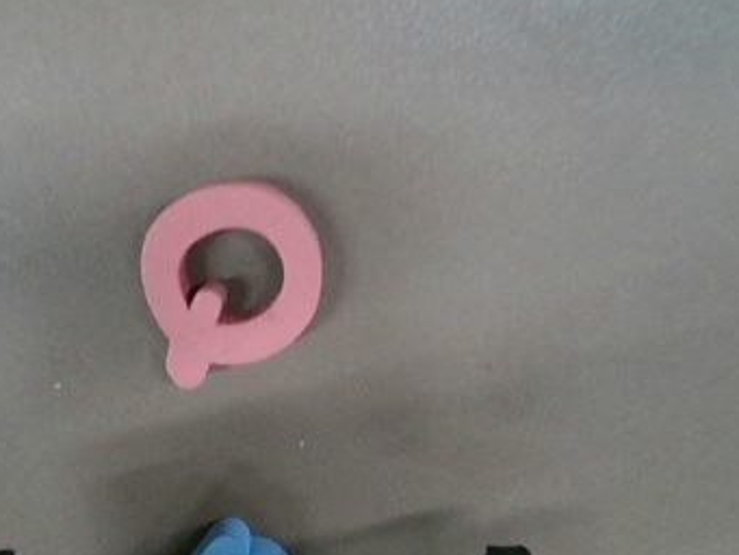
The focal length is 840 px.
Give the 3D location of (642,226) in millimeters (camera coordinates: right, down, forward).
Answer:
(50, -9, 158)

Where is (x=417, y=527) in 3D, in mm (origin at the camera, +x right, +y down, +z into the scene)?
(9, 50, 168)

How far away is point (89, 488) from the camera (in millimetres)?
163

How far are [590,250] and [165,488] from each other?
93 mm

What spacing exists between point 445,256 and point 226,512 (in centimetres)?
6.6

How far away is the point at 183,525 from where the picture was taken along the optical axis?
16.6 centimetres

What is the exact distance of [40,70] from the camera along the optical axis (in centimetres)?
14.5

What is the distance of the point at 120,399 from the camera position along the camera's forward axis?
15.9 centimetres

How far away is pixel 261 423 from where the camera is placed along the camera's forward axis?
0.162m

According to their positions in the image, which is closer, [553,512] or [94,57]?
[94,57]

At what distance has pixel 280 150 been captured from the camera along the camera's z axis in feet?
0.494

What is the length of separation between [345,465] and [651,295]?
0.217 ft

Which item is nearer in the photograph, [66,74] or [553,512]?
[66,74]

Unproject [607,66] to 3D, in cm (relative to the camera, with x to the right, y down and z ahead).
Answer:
(4.2, -3.7, 15.1)

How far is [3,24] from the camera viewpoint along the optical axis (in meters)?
0.143

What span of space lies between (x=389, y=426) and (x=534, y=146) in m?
0.059

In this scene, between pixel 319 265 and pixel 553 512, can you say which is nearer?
pixel 319 265

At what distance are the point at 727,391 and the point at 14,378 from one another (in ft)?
0.449

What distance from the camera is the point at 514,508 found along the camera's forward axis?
168mm

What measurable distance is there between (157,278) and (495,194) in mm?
63

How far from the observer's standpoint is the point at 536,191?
6.10 inches
